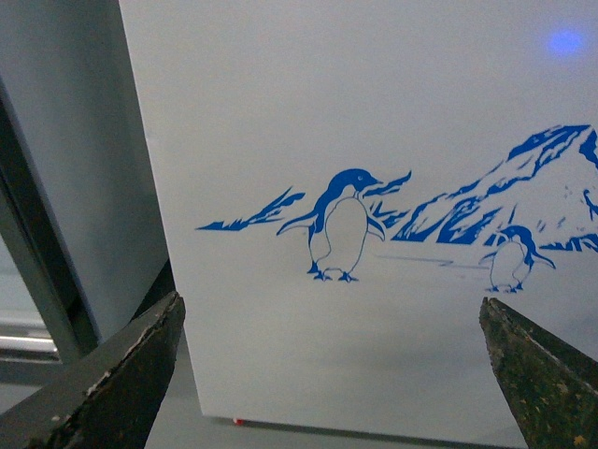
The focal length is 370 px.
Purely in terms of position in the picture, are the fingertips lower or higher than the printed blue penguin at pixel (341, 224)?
Lower
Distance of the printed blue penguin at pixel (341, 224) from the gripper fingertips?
About 21 centimeters
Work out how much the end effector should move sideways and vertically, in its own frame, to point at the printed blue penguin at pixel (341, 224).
Right: 3 centimeters, down: 8 centimeters
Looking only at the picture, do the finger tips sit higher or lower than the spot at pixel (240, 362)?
Higher
